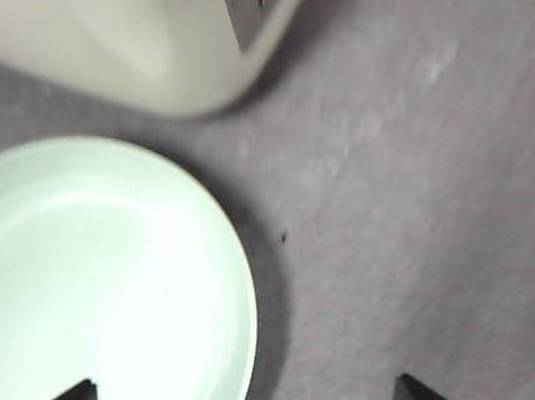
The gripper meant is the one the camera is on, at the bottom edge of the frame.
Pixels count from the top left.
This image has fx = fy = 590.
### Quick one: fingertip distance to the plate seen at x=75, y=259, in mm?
213

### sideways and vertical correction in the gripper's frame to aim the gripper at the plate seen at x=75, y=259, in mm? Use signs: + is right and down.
-91, 44

